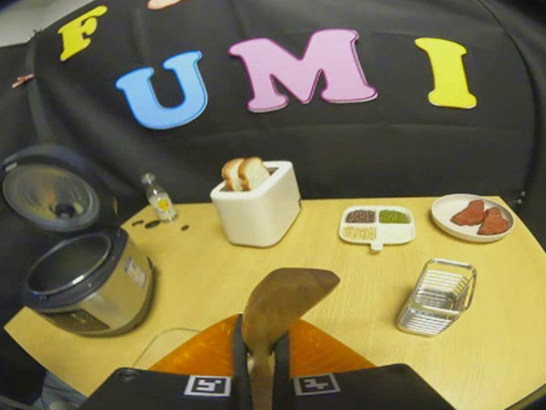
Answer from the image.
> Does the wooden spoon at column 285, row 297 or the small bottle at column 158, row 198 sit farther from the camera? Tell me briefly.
the small bottle
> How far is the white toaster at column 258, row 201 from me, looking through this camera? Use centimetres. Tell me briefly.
47.6 cm from the camera.
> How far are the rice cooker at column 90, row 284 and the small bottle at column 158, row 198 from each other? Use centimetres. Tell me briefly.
Just about 45.7 cm.
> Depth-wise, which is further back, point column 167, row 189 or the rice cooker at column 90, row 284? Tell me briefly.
Point column 167, row 189 is farther.
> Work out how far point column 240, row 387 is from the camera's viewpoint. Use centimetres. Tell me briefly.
Roughly 6.5 cm from the viewpoint.
